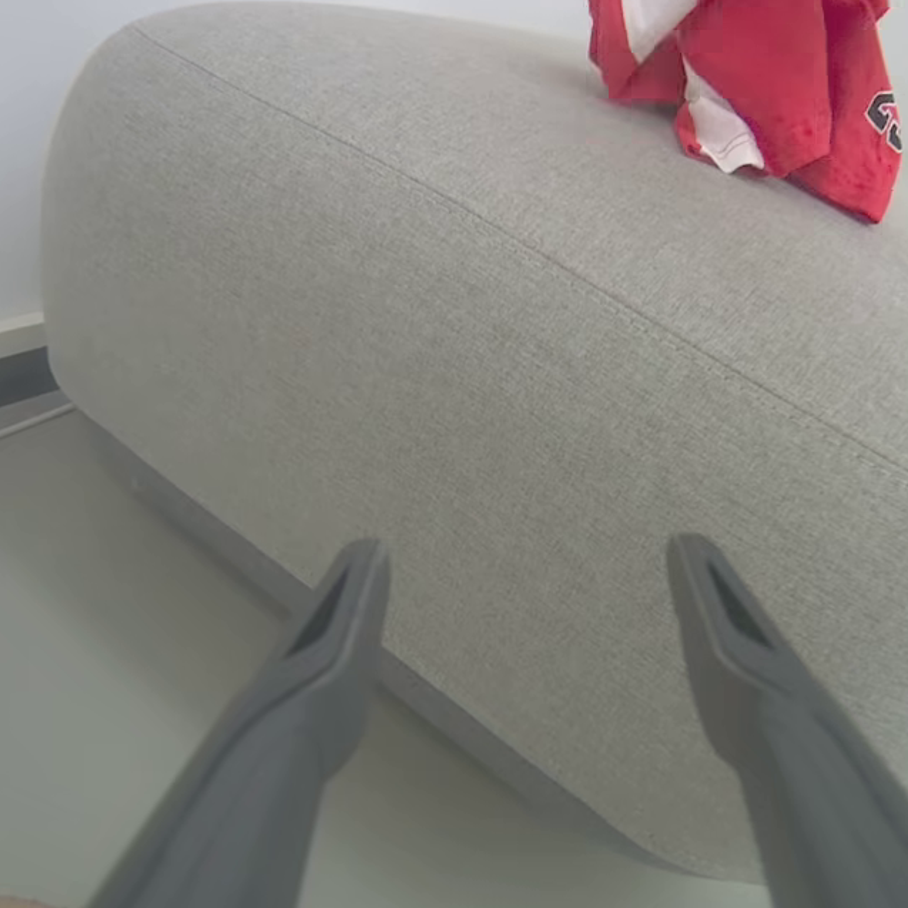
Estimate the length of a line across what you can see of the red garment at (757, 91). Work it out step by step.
Physical size ~ 13.6 cm
Endpoints: (609, 91), (891, 91)
Apparent size = 891 - 609 = 282 px
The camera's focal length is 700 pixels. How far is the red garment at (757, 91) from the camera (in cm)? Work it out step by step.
Distance from the camera = focal length * physical size / apparent size = 700 * 13.6 / 282 = 33.8 cm
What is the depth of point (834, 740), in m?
0.071
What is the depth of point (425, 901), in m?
0.405
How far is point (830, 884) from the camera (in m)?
0.061
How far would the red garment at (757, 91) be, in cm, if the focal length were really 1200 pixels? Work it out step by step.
Distance from the camera = focal length * physical size / apparent size = 1200 * 13.6 / 282 = 57.9 cm
